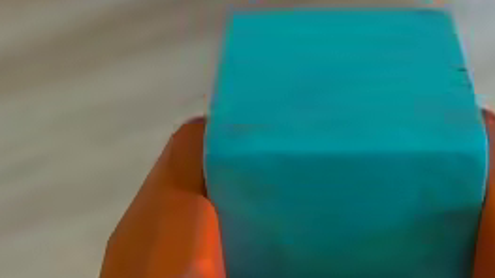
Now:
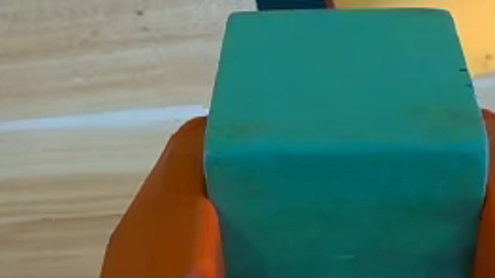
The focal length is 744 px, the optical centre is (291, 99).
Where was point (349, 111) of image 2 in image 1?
moved
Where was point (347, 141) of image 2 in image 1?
moved
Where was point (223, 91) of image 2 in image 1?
moved
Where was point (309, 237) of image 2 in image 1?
moved
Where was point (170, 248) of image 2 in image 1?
on the gripper
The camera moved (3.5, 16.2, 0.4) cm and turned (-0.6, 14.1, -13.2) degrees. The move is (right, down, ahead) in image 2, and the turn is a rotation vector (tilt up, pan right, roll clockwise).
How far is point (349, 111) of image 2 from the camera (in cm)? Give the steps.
Match in image 1: it moved, so can't triangulate
Depth ~ 11.2 cm
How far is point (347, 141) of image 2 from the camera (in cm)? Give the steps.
Match in image 1: it moved, so can't triangulate
Depth ~ 10.8 cm
